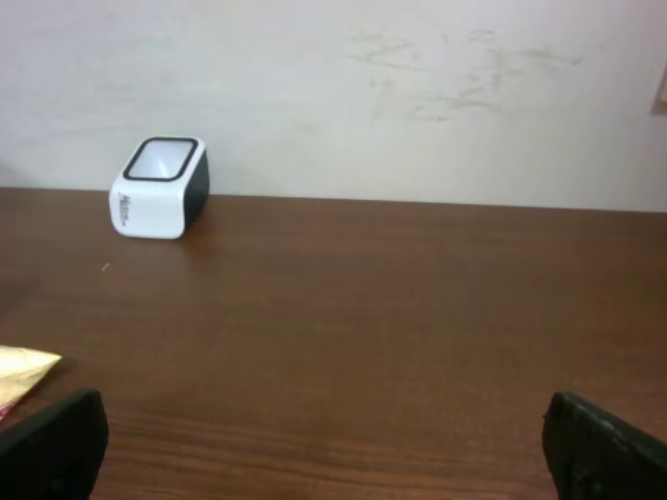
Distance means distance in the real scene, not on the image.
The segment joining the spot at <485, 93> and the spot at <39, 428> has a length of 57.5 cm.
The distance from the camera to the spot at <39, 428> is 7.3 cm.
Of the spot at <280, 411> and the spot at <171, 334>, the more distant from the viewpoint is the spot at <171, 334>.
The camera sees the spot at <485, 93> at a depth of 55.0 cm.
Between the spot at <46, 300> and the spot at <467, 186>, the greater distance from the camera belongs to the spot at <467, 186>.
